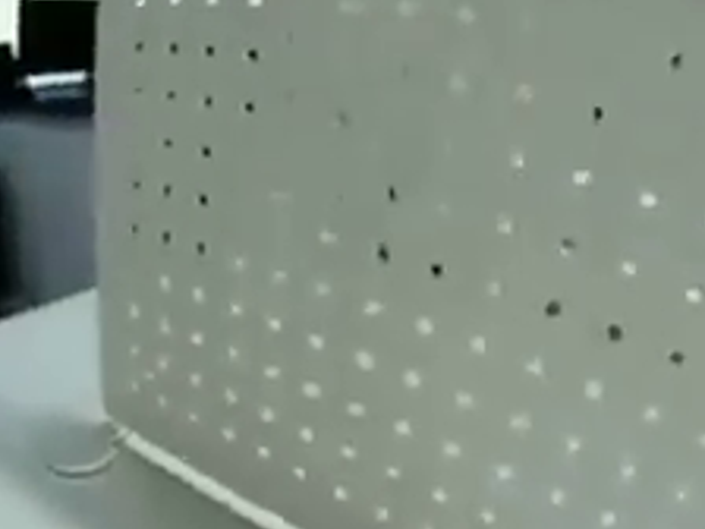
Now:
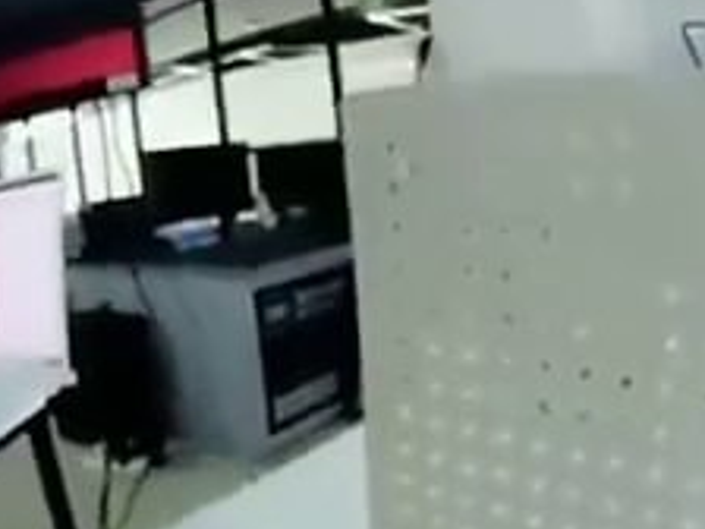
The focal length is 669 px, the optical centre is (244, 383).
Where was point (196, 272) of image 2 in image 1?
[48, 123]
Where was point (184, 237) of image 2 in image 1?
[47, 89]
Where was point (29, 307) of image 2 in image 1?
out of view
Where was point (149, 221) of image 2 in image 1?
[13, 70]
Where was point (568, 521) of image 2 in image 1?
[334, 384]
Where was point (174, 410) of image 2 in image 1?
[11, 264]
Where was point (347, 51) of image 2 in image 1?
out of view
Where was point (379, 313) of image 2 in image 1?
[131, 108]
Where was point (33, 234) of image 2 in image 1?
out of view
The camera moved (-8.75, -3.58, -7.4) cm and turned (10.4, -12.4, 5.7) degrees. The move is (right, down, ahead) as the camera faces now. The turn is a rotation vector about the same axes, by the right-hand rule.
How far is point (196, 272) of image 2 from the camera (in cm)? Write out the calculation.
In image 1: (48, 123)
Lens distortion: too large to triangulate
Estimated depth: about 243.4 cm
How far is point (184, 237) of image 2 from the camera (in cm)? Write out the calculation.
In image 1: (47, 89)
Lens distortion: too large to triangulate
Estimated depth: about 297.2 cm
